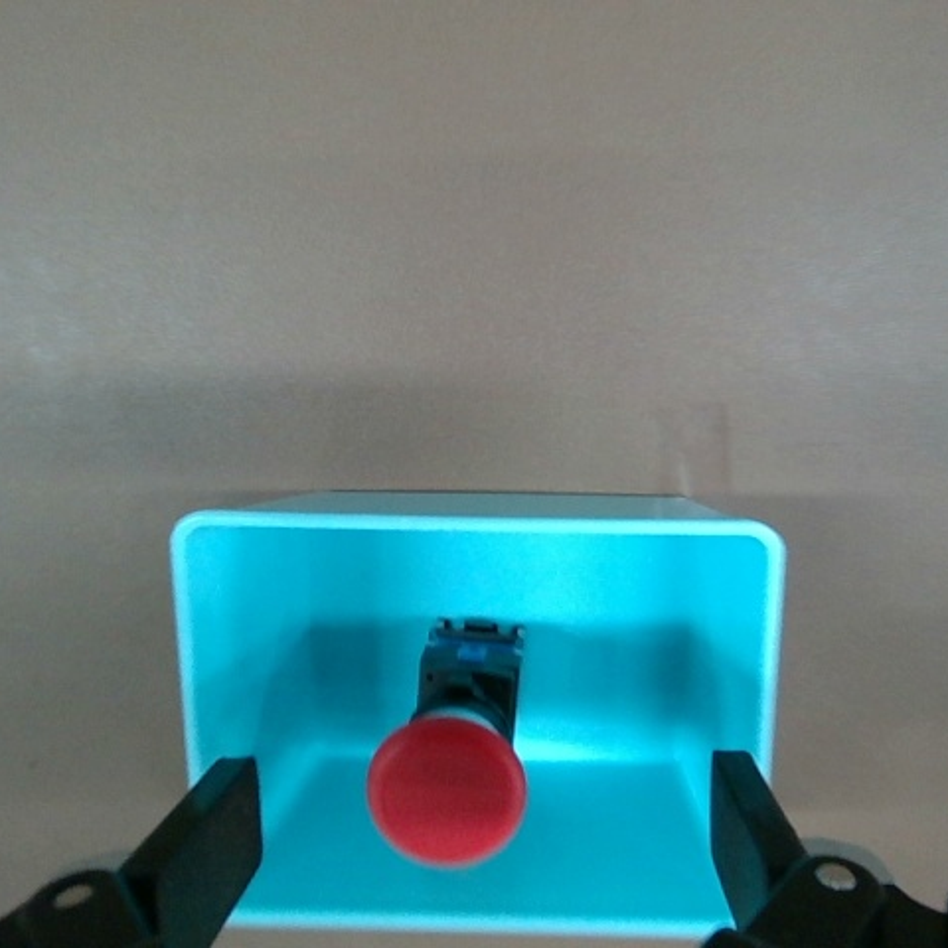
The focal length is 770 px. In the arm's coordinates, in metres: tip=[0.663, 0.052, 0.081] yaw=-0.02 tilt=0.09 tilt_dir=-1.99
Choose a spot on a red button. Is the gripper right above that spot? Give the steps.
Red button: pixel (445, 775)
Going straight down, the gripper lands at: (502, 696)
Offset right in the image ≈ -0.013 m
Offset up in the image ≈ -0.010 m
Image right, in the arm's axes = (cos(yaw), sin(yaw)) = (cos(-0.02), sin(-0.02)) = (1.000, -0.020)
Image up, in the arm's axes = (-sin(yaw), cos(yaw)) = (0.020, 1.000)
Move = offset right × image right + offset up × image up = -0.013 × (1.000, -0.020) + (-0.010) × (0.020, 1.000) = (-0.013, -0.010) m
Goal = tip + move = (0.663, 0.052) + (-0.013, -0.010) = (0.650, 0.042) m
Distance to move = √((-0.013)² + (-0.010)²) = 0.016 m
Lined up (within 0.02 m)? 0.016 < 0.02, so yes
